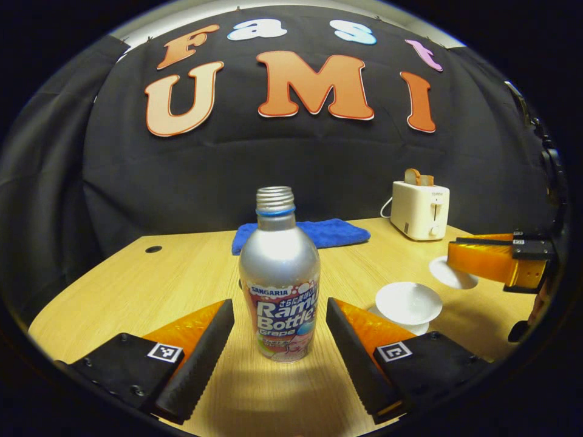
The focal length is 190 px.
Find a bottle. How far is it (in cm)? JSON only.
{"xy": [279, 254], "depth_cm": 11.8}
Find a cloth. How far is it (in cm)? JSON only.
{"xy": [333, 232], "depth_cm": 46.6}
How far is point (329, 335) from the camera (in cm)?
18.8
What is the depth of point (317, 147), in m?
0.52
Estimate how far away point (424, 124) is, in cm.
43.8
